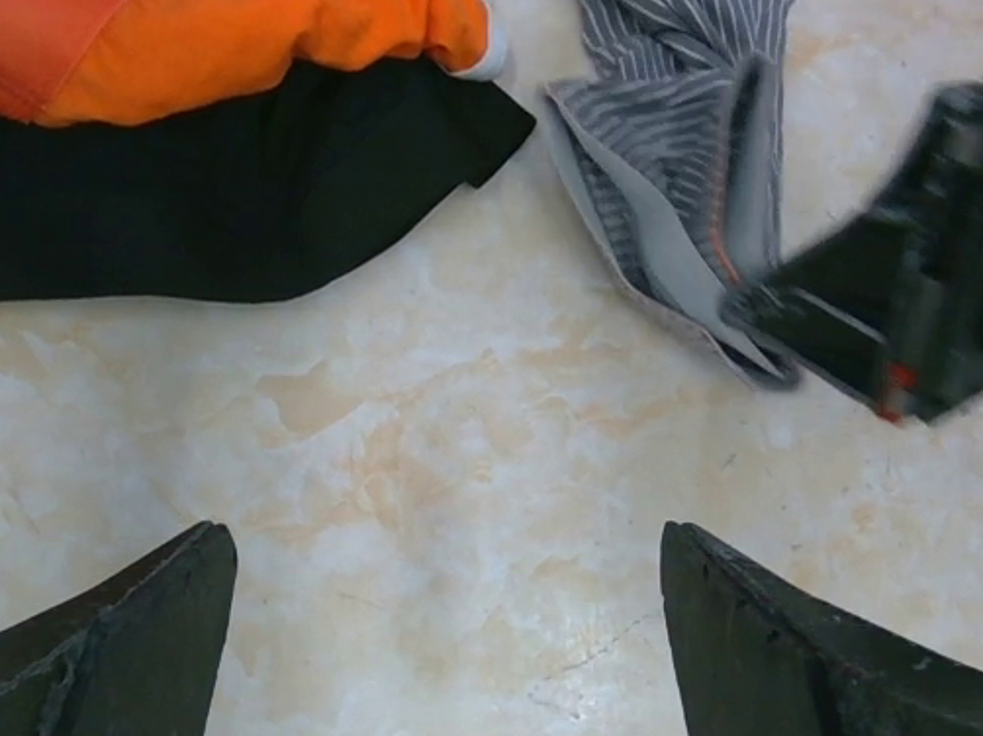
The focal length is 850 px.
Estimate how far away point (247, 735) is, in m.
0.317
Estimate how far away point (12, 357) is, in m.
0.324
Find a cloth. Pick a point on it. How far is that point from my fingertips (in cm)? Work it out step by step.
Where the fingertips would meet: at (444, 543), depth ≈ 14.9 cm
Cloth: at (664, 130), depth ≈ 36.9 cm
Forward = object depth − fingertip depth = 36.9 − 14.9 = 22.0 cm
Right of the fingertips ≈ 9.6 cm
Down from the fingertips ≈ -15.2 cm
Straight-line distance = √(forward² + right² + down²) = √(22.0² + 9.6² + (-15.2)²) = 28.4 cm
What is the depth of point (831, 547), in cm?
38.8
